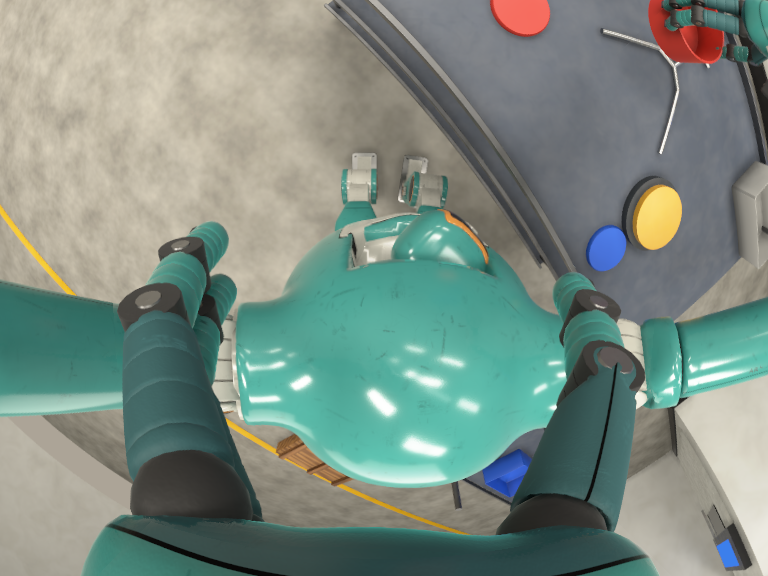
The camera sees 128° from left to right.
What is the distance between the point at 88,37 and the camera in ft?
2.931

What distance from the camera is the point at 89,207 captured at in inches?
52.89

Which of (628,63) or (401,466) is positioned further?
(628,63)

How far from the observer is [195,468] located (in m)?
0.037

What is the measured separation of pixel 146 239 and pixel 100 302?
1624mm

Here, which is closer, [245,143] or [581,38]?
[581,38]

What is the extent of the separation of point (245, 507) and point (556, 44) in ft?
2.230

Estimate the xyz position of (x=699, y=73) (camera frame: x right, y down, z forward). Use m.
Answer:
(0.687, -0.467, 0.416)

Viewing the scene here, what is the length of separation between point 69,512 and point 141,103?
225.78 inches

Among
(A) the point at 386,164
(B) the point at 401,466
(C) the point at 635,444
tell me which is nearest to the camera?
(B) the point at 401,466

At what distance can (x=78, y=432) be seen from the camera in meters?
2.511

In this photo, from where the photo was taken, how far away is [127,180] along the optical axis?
129.6 cm

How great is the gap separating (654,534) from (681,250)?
13.303ft

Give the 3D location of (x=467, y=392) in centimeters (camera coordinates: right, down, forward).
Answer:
(7.2, 9.0, 28.2)

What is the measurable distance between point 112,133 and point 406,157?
55.42 inches

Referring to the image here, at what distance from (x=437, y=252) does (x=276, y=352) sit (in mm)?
197

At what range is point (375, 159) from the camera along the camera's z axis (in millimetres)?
1297

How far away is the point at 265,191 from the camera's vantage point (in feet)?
4.506

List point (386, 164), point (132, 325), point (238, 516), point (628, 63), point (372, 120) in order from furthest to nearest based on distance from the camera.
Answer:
point (386, 164), point (372, 120), point (628, 63), point (132, 325), point (238, 516)

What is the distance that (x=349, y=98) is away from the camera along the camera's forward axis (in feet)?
3.907

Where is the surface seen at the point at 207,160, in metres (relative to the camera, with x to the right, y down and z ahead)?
(-0.763, -0.551, 1.287)

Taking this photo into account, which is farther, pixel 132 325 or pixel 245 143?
pixel 245 143

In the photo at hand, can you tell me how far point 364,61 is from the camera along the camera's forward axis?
1.116 meters
